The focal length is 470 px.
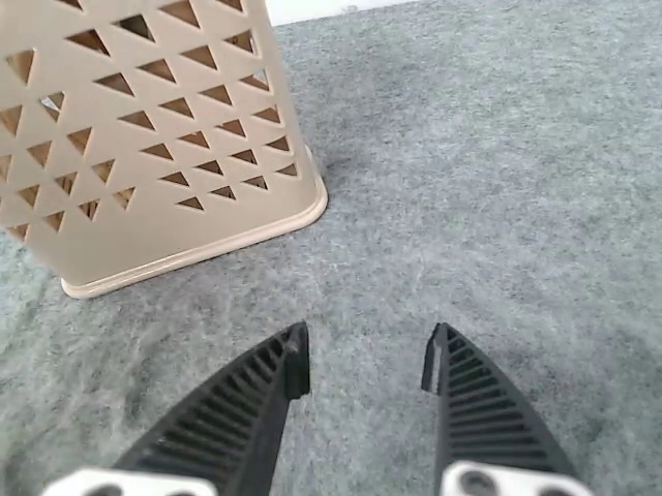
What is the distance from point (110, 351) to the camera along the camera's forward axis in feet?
0.678

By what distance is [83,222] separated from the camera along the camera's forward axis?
0.726 ft

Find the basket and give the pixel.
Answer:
[177,135]

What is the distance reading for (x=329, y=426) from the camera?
0.170m

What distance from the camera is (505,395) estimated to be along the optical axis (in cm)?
9.8

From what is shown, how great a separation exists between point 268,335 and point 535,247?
0.391 ft

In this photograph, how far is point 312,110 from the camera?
1.005 ft

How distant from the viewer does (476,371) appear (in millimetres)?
107

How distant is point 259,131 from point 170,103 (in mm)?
39

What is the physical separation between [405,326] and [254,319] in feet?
0.215

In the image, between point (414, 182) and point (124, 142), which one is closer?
point (124, 142)

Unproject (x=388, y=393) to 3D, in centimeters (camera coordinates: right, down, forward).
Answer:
(1.8, 5.4, 17.4)

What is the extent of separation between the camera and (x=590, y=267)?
0.189 metres

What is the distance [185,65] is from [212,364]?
120 millimetres

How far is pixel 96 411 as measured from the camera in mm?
190

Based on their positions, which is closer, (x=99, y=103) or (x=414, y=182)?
(x=99, y=103)

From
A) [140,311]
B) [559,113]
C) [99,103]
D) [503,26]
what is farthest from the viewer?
[503,26]

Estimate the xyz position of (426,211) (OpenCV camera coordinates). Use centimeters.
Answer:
(4.1, -1.8, 22.3)
